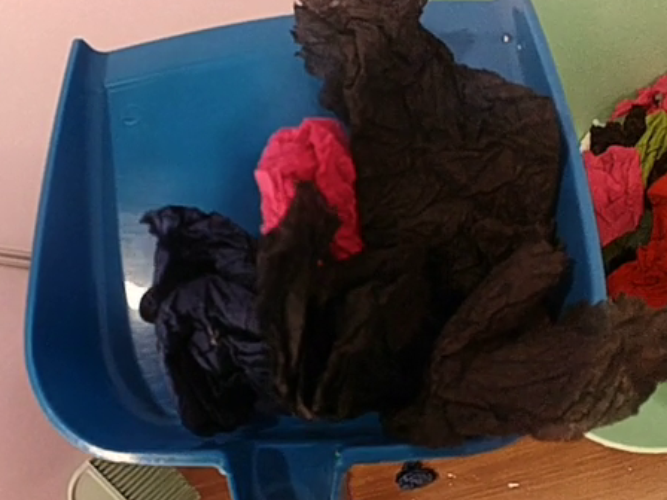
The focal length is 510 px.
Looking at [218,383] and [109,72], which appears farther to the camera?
[109,72]

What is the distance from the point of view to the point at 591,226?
0.274ft

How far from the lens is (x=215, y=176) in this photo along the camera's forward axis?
0.389 feet

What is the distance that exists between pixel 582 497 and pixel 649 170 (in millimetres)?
254

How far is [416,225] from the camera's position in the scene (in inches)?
3.50

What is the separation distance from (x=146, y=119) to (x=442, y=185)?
0.259 ft

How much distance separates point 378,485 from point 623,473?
0.237 m

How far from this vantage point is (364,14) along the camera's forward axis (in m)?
0.101

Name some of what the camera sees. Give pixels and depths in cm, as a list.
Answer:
- blue plastic dustpan (174, 130): 12.2 cm

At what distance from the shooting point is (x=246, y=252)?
9.2 cm

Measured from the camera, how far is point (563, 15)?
0.745ft

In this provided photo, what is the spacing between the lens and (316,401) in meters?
0.076

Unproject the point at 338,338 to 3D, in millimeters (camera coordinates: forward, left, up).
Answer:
(79, -1, -14)

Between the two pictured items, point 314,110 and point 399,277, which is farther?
point 314,110

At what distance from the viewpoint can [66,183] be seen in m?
0.110

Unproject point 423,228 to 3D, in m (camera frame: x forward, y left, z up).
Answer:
(0.089, -0.016, 0.004)

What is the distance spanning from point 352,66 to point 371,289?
46mm

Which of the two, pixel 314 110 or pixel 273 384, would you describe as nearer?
pixel 273 384
